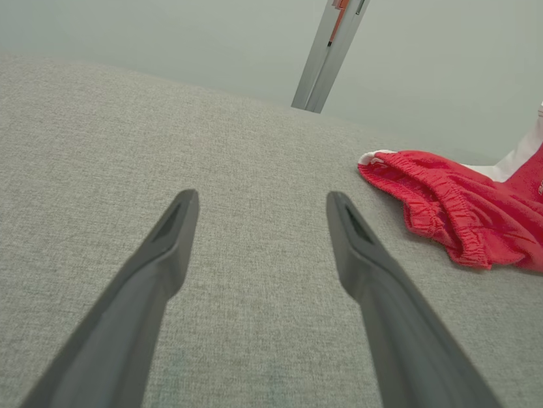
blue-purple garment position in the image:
not in the image
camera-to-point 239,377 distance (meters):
0.156
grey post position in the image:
343,32
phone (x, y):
not in frame
